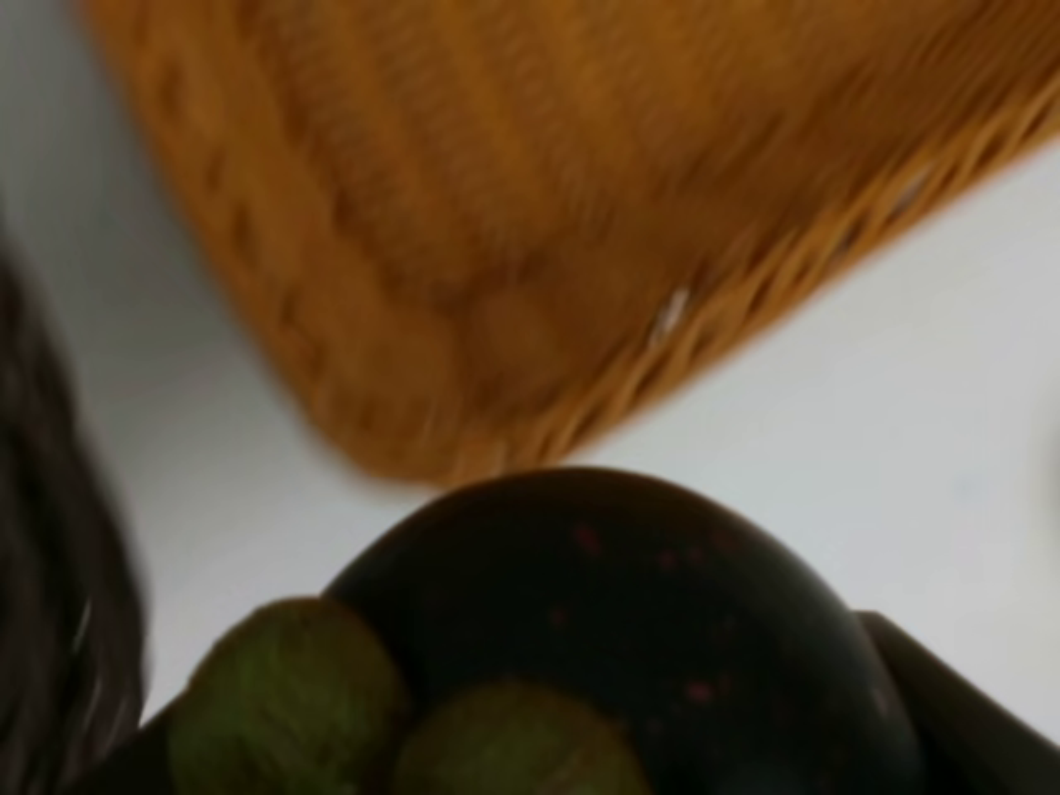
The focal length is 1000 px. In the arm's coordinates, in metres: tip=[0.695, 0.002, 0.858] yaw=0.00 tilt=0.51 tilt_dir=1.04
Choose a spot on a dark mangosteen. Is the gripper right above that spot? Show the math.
Dark mangosteen: at (640, 621)
Where the gripper would land: (566, 647)
Gap right in the picture ≈ -0.007 m (as if seen from straight overhead; perspective puts the point's pixel right of the landing spot)
Gap up in the picture ≈ 0.011 m
Picture right, in the arm's axes = (cos(yaw), sin(yaw)) = (cos(0.00), sin(0.00)) = (1.000, 0.000)
Picture up, in the arm's axes = (-sin(yaw), cos(yaw)) = (0.000, 1.000)
Move = gap right * picture right + gap up * picture up = -0.007 * (1.000, 0.000) + 0.011 * (0.000, 1.000) = (-0.007, 0.011) m
Goal = tip + move = (0.695, 0.002) + (-0.007, 0.011) = (0.688, 0.013) m
Distance to move = sqrt((-0.007)^2 + 0.011^2) = 0.013 m
Lined up (within 0.02 m)? 0.013 < 0.02, so yes
